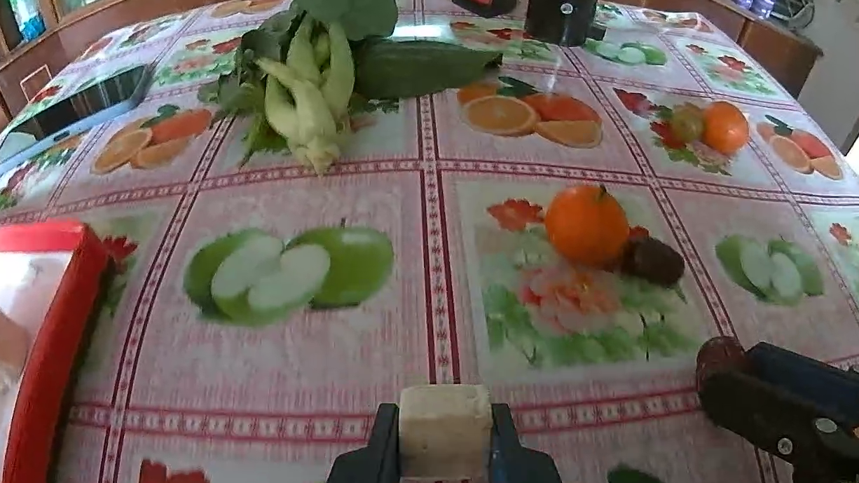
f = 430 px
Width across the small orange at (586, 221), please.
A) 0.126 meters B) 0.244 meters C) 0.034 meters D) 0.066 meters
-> C) 0.034 meters
